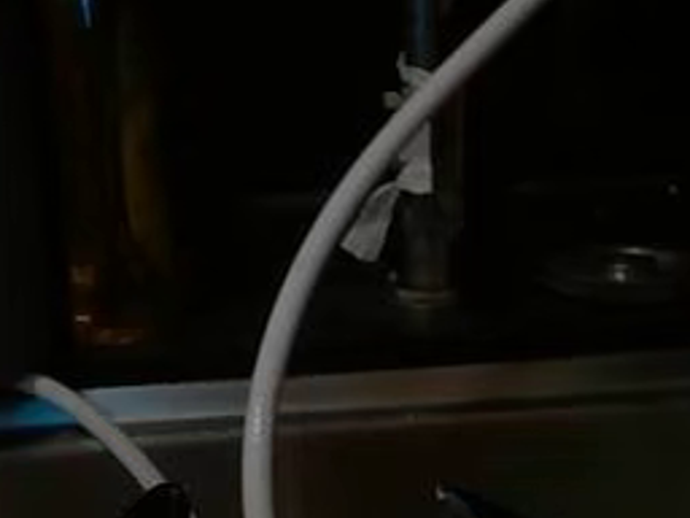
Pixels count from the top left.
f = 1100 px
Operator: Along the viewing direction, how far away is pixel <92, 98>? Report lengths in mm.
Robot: 501 millimeters
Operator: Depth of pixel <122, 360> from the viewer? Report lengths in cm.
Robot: 50.5 centimeters
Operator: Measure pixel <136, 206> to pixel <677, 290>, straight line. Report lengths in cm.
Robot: 26.6 centimeters
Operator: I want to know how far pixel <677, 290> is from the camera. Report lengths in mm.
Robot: 544 millimeters
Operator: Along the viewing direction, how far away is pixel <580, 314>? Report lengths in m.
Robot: 0.532 meters
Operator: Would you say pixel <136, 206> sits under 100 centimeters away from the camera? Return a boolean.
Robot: true
